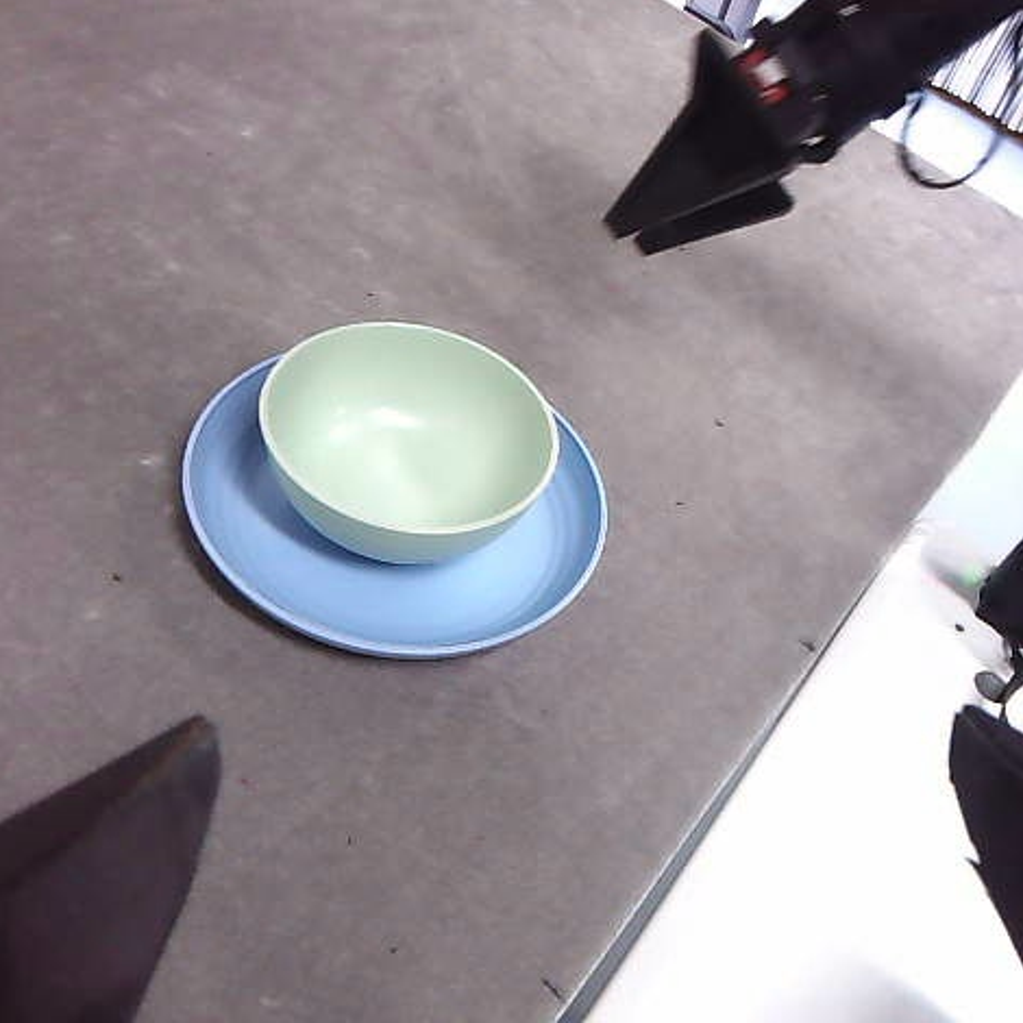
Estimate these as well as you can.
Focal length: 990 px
Judging by the image, how wide do you think the bowl is? Answer: 134 mm
At what distance from the camera does the bowl appear? Answer: 512 mm
